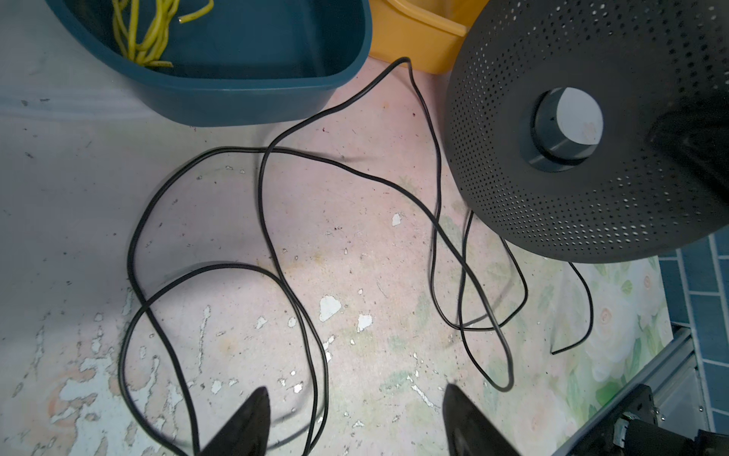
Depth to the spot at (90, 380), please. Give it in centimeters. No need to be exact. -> 15 centimeters
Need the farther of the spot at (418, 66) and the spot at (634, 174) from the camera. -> the spot at (418, 66)
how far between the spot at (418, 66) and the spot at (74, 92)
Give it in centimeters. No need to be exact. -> 27 centimeters
